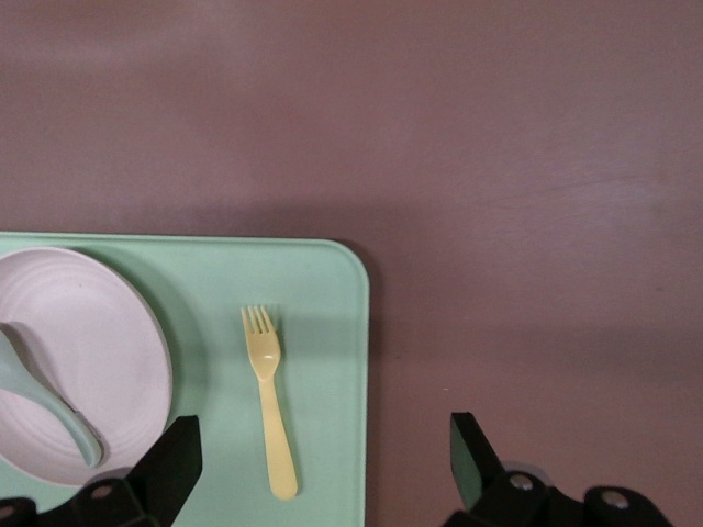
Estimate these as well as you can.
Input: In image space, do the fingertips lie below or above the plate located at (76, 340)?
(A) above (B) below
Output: B
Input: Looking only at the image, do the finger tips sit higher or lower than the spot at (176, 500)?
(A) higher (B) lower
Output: A
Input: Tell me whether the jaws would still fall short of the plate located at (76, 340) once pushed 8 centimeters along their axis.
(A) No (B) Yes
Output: B
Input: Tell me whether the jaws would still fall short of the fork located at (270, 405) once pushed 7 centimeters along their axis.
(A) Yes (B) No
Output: A
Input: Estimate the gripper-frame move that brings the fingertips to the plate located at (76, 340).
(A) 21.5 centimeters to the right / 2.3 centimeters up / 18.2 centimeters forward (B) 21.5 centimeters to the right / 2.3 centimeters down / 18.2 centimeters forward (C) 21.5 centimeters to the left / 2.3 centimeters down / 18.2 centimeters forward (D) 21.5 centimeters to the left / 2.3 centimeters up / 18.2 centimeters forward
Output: C
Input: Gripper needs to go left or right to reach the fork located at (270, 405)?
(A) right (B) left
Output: B
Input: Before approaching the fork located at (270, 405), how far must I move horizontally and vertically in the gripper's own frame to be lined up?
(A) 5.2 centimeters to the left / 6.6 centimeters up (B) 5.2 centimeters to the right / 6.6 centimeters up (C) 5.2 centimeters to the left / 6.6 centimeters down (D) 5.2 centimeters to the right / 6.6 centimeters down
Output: C
